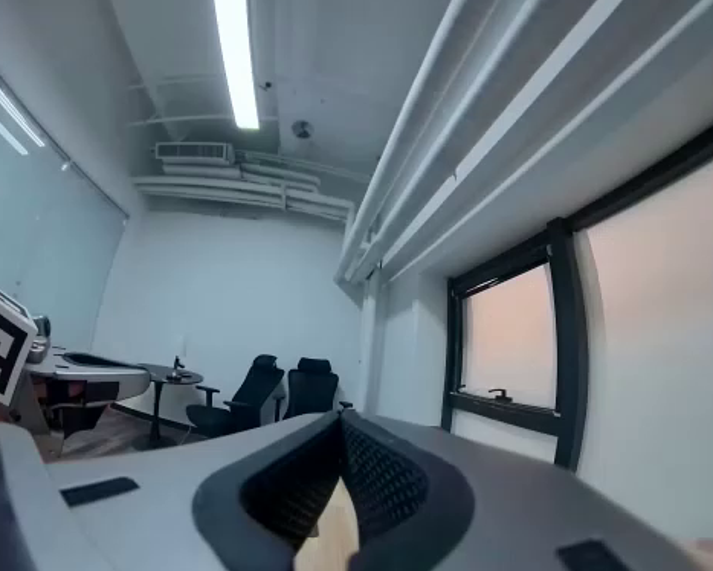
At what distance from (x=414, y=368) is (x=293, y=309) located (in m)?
1.43

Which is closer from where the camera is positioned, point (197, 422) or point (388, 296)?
point (197, 422)

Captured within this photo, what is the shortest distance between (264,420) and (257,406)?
35.9 cm

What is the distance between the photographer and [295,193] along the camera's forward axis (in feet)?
7.51

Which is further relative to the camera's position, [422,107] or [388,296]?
[388,296]

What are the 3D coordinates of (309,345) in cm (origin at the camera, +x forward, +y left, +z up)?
(230.9, 49.0, -62.7)

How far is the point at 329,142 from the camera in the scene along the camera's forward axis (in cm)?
213.3

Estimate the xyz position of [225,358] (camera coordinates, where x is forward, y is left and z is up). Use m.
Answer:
(2.080, 1.340, -0.734)

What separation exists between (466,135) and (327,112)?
1563 mm

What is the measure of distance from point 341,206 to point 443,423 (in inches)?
87.05

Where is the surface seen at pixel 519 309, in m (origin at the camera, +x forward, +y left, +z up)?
(1.095, -0.877, -0.118)

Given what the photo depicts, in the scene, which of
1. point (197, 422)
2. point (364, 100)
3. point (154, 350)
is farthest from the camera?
point (154, 350)

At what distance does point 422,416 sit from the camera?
4.609 ft

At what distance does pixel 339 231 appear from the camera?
2.75 metres

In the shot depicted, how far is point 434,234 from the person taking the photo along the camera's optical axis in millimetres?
1515

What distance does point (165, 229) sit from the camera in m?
2.29

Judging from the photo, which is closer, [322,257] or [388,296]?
[388,296]

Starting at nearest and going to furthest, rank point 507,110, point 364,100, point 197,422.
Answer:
1. point 507,110
2. point 197,422
3. point 364,100

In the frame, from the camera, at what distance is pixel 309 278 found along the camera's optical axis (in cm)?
251.8

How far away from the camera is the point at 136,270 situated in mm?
2075

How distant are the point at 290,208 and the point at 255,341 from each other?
1484 millimetres

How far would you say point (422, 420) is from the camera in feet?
4.58

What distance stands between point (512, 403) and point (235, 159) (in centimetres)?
314.1
